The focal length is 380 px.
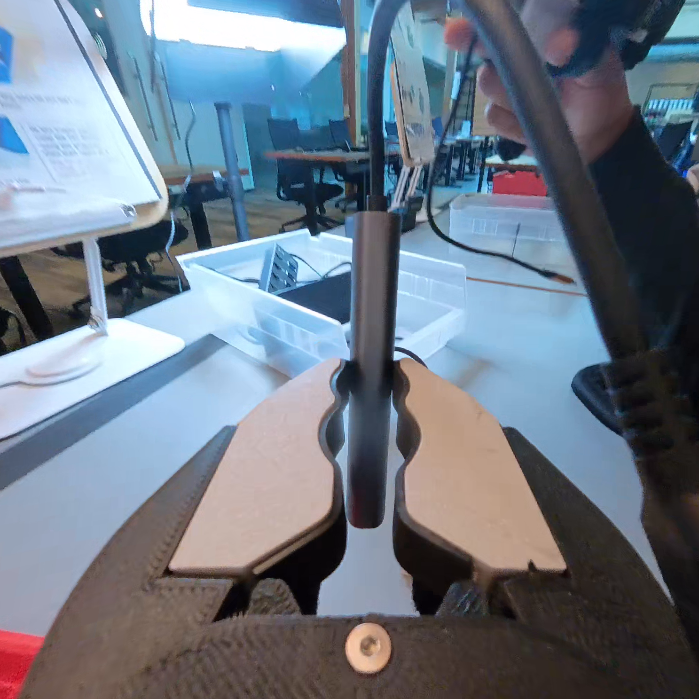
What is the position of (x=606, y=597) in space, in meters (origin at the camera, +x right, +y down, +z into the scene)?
(0.040, 0.039, 0.053)

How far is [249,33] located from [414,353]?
23.70 inches

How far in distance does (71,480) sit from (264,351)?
0.213 metres

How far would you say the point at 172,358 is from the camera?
18.95 inches

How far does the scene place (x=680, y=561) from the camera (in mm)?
56

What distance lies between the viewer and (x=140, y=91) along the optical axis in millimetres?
4794

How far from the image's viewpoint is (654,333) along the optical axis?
35.0 centimetres

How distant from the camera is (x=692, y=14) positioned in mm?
4696

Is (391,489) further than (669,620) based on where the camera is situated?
Yes

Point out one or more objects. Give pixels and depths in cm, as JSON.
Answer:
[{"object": "white table", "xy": [66, 490], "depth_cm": 30.0}]

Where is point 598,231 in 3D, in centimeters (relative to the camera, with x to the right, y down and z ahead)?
(4.3, -2.0, 6.6)

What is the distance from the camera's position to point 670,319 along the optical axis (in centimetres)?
34.1

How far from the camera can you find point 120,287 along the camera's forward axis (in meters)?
2.421

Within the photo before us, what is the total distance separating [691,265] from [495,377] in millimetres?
198

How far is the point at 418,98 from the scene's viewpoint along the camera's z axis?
1.174 m

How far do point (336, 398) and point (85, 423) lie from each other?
0.369 meters

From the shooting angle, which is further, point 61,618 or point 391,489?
point 391,489
